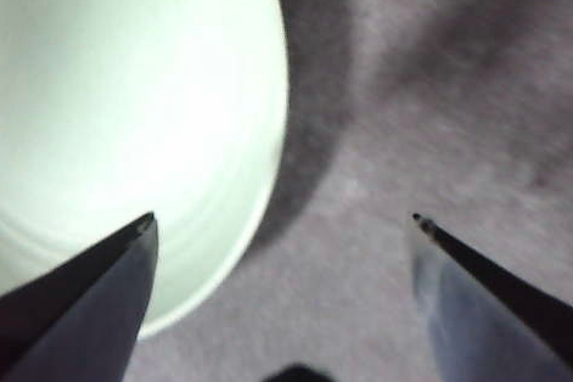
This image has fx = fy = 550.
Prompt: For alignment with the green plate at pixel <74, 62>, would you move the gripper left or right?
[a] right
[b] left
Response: b

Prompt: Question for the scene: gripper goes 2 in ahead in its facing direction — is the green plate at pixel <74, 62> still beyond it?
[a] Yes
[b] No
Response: a

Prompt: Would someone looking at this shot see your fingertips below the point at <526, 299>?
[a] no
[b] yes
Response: a

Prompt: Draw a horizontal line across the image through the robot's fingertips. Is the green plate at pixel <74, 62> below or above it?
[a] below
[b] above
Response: b

